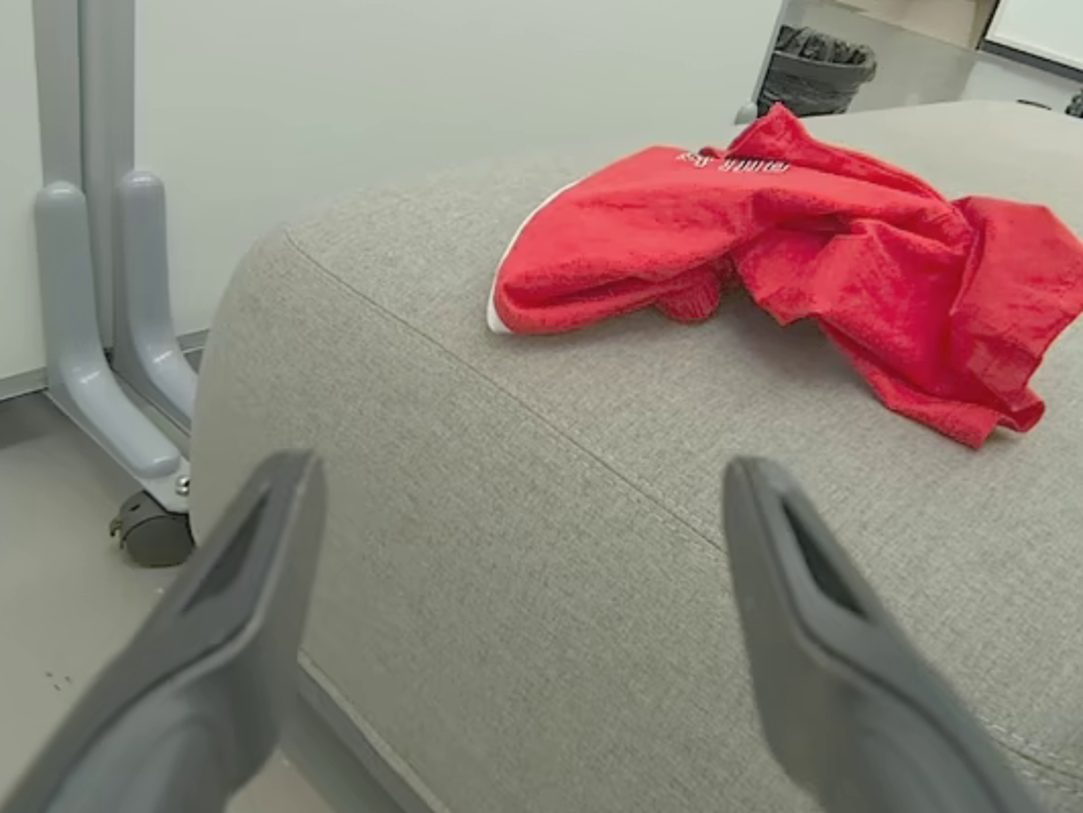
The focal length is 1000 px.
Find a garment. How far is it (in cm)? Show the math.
Pixel: (941, 284)
Endpoints: (553, 197), (1067, 323)
Apparent size = √((1067 - 553)² + (323 - 197)²) = 529 px
Physical size ≈ 22.2 cm
Depth = focal length × physical size / apparent size = 1000 × 22.2 / 529 = 42.0 cm
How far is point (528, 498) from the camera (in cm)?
41.9
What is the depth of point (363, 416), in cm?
47.7
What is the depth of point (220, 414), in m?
0.569
